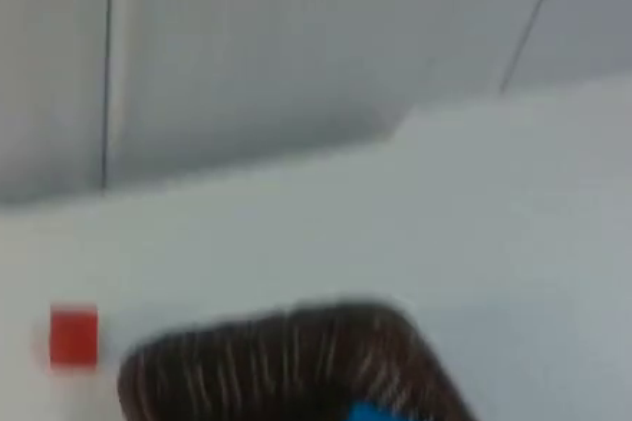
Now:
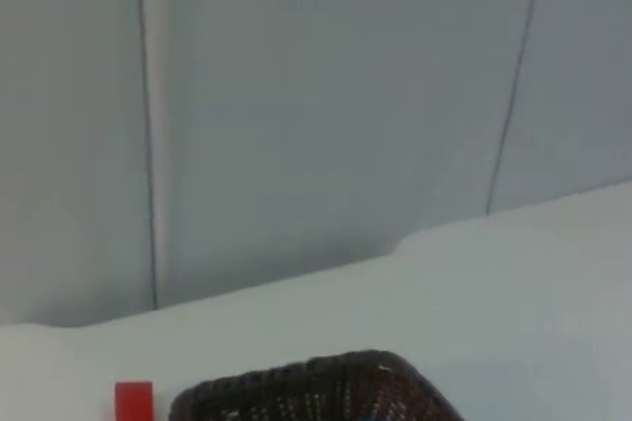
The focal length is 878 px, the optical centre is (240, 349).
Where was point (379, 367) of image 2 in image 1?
[376, 325]
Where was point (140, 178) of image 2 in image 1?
[95, 31]
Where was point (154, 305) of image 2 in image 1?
[103, 184]
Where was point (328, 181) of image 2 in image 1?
[328, 48]
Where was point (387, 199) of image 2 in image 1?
[393, 72]
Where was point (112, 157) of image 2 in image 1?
[61, 1]
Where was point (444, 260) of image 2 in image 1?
[449, 156]
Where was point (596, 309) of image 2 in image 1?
[614, 239]
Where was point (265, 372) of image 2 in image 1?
[239, 323]
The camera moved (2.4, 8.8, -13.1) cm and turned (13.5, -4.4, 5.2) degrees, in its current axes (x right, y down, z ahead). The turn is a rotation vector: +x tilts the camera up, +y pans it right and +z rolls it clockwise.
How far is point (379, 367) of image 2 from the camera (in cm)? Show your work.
Match in image 1: (376, 325)
Lens distortion: small
With the camera's turn undone = (376, 325) rotated by (-13.5, 4.4, -5.2) degrees = (456, 520)
Parallax in y = 520 - 367 = 153 px
Pixels from centre = 520 - 349 = 171 px
Depth = (focal length * move down - pixels from centre * move ahead) / parallax = (878 * 8.8 - 171 * (-13.1)) / 153 = (7726.4 - (-2240.1)) / 153 = 9966.5 / 153 = 65.1 cm
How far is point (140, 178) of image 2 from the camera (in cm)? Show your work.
Match in image 1: (95, 31)
Lens distortion: small
With the camera's turn undone = (95, 31) rotated by (-13.5, 4.4, -5.2) degrees = (152, 263)
Parallax in y = 263 - 178 = 85 px
Pixels from centre = 263 - 349 = -86 px
Depth = (focal length * move down - pixels from centre * move ahead) / parallax = (878 * 8.8 - (-86) * (-13.1)) / 85 = (7726.4 - 1126.6) / 85 = 6599.8 / 85 = 77.6 cm
